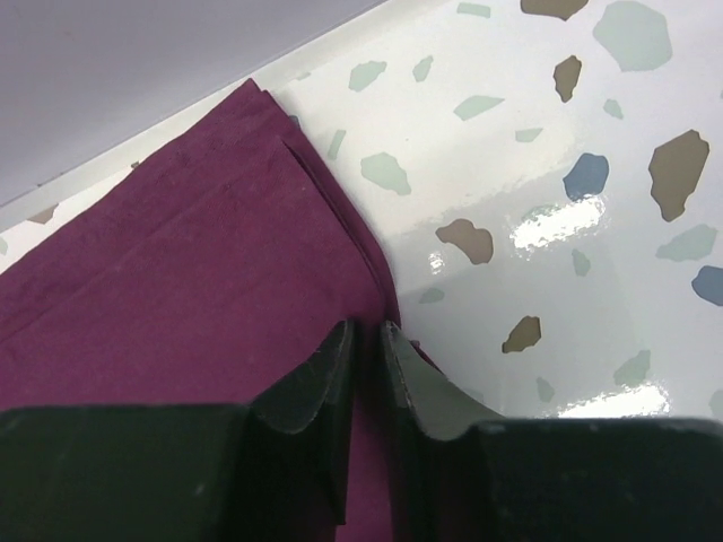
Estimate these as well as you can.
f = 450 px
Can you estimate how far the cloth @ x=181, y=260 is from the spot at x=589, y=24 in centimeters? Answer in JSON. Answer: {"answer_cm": 15.2}
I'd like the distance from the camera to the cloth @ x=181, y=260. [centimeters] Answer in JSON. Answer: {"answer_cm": 15.5}
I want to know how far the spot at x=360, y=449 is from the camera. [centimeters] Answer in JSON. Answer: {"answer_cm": 14.9}
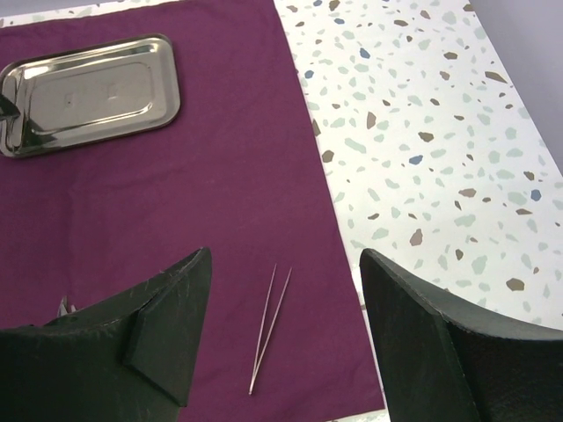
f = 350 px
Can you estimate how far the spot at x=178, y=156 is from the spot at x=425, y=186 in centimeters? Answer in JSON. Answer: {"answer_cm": 30.6}
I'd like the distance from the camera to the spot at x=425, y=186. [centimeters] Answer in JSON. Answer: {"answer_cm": 41.4}
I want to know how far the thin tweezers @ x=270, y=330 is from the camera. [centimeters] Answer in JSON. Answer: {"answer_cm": 35.2}
